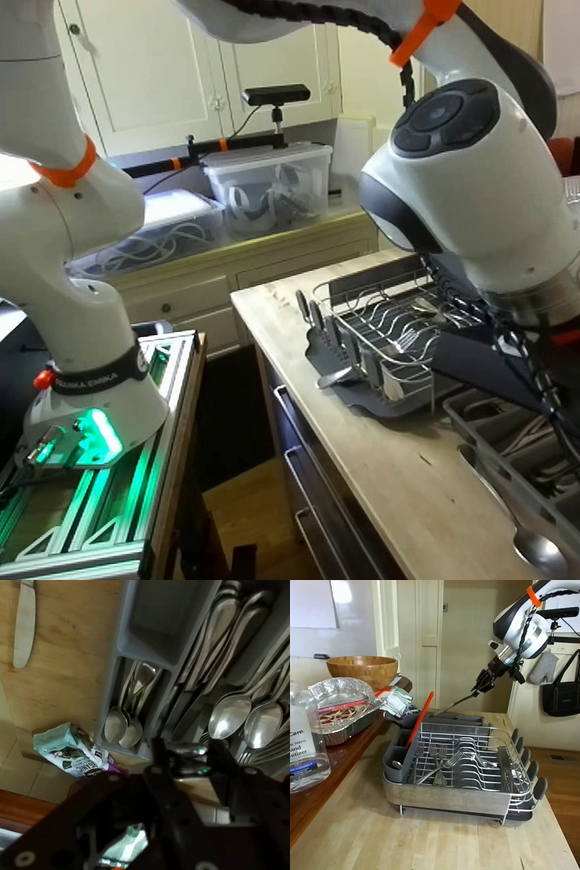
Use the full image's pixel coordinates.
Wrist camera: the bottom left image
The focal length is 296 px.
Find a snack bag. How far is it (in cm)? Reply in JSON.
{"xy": [73, 753], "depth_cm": 48.6}
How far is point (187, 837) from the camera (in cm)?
8.0
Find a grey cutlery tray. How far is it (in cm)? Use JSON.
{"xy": [163, 612], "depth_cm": 29.2}
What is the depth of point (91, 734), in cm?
49.5
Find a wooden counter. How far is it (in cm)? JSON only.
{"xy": [61, 652], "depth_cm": 36.7}
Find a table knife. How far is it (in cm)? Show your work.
Location: (25, 624)
Endpoints: (15, 623), (35, 625)
Size in pixels = √((35 − 15)² + (625 − 623)²) = 20 px
Actual size ≈ 2.4 cm
Distance = focal length × actual size / size in pixels = 296 × 2.4 / 20 = 35.5 cm
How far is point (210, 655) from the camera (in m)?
0.30
